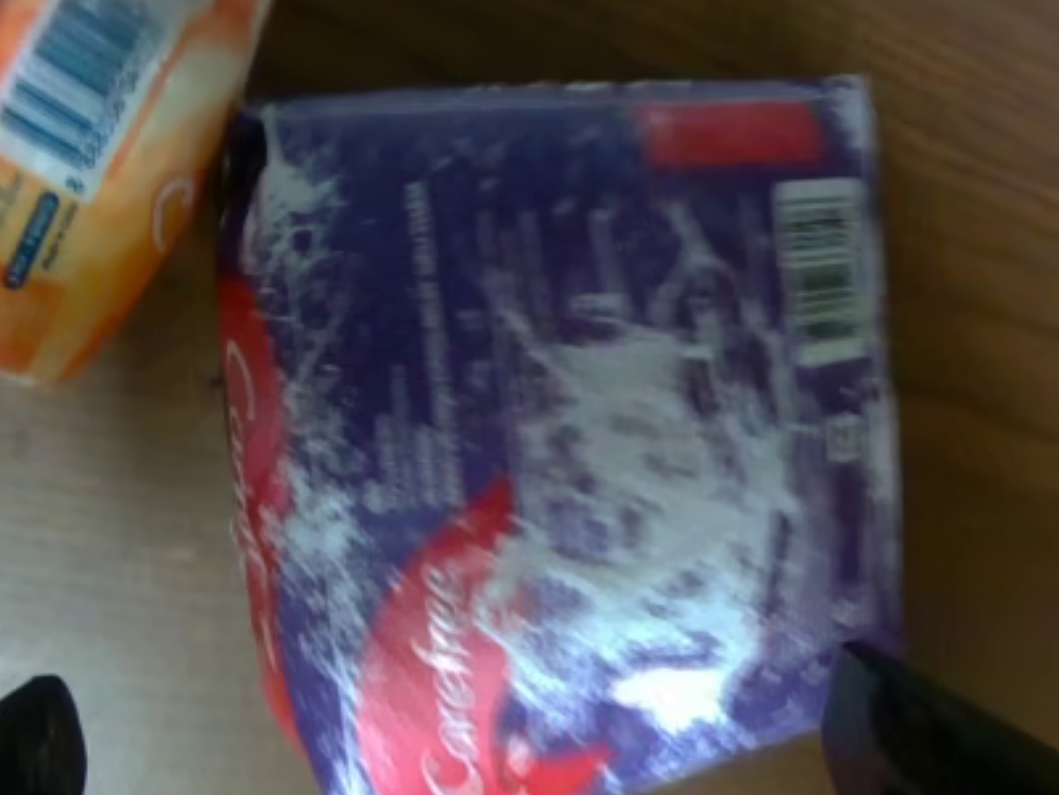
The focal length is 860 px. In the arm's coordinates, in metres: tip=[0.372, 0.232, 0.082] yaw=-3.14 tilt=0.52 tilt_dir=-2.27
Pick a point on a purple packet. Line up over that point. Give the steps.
Purple packet: pixel (563, 408)
Going straight down, the gripper lands at: (348, 652)
Gap right in the image ≈ 0.032 m
Gap up in the image ≈ 0.036 m
Image right, in the arm's axes = (cos(yaw), sin(yaw)) = (cos(-3.14), sin(-3.14)) = (-1.000, -0.002)
Image up, in the arm's axes = (-sin(yaw), cos(yaw)) = (0.002, -1.000)
Move = gap right × image right + gap up × image up = 0.032 × (-1.000, -0.002) + 0.036 × (0.002, -1.000) = (-0.032, -0.036) m
Target = tip + move = (0.372, 0.232) + (-0.032, -0.036) = (0.340, 0.196) m
Distance to move = √((-0.032)² + (-0.036)²) = 0.048 m
Lined up before moving (within 0.02 m)? 0.048 ≥ 0.02, so no
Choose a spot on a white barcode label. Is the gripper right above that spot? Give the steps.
White barcode label: pixel (817, 204)
Going straight down, the gripper lands at: (348, 652)
Gap right in the image ≈ 0.082 m
Gap up in the image ≈ 0.071 m
Image right, in the arm's axes = (cos(yaw), sin(yaw)) = (cos(-3.14), sin(-3.14)) = (-1.000, -0.002)
Image up, in the arm's axes = (-sin(yaw), cos(yaw)) = (0.002, -1.000)
Move = gap right × image right + gap up × image up = 0.082 × (-1.000, -0.002) + 0.071 × (0.002, -1.000) = (-0.082, -0.071) m
Target = tip + move = (0.372, 0.232) + (-0.082, -0.071) = (0.290, 0.161) m
Distance to move = √((-0.082)² + (-0.071)²) = 0.108 m
Lined up (within 0.02 m)? 0.108 ≥ 0.02, so no
